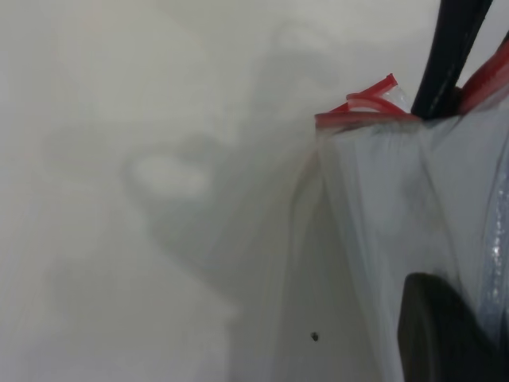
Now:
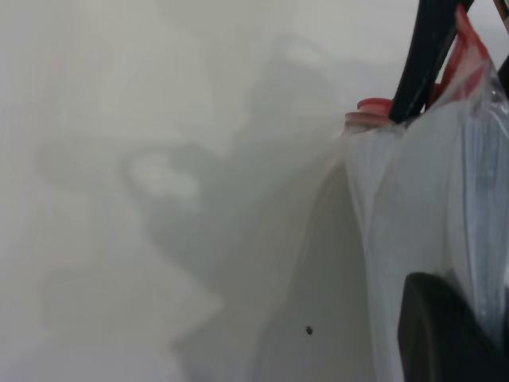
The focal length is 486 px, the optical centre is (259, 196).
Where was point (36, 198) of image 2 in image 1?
[26, 213]
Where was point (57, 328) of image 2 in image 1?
[56, 349]
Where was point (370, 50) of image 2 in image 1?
[369, 28]
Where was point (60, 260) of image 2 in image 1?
[54, 277]
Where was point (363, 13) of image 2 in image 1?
out of view
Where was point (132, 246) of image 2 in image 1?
[129, 257]
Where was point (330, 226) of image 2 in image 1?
[335, 221]
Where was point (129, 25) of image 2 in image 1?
[113, 21]
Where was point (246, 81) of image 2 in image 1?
[240, 72]
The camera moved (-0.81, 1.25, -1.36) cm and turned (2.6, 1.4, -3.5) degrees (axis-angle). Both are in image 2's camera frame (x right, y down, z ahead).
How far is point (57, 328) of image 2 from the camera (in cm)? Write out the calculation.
Same point in image 1: (56, 349)
Lens distortion: small
Corrected for the turn = (56, 349) rotated by (-2.6, -1.4, 3.5) degrees = (29, 362)
Shift in y = 362 - 328 = 34 px
Pixels from centre = 362 - 196 = 166 px
Depth = (focal length · move down - pixels from centre · move ahead) / shift = (486 · 1.25 - 166 · (-1.36)) / 34 = (607.5 - (-225.76)) / 34 = 833.26 / 34 = 24.5 cm
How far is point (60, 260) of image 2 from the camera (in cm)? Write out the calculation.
Same point in image 1: (54, 277)
Lens distortion: small
Corrected for the turn = (54, 277) rotated by (-2.6, -1.4, 3.5) degrees = (33, 288)
Shift in y = 288 - 260 = 28 px
Pixels from centre = 288 - 196 = 92 px
Depth = (focal length · move down - pixels from centre · move ahead) / shift = (486 · 1.25 - 92 · (-1.36)) / 28 = (607.5 - (-125.12)) / 28 = 732.62 / 28 = 26.2 cm
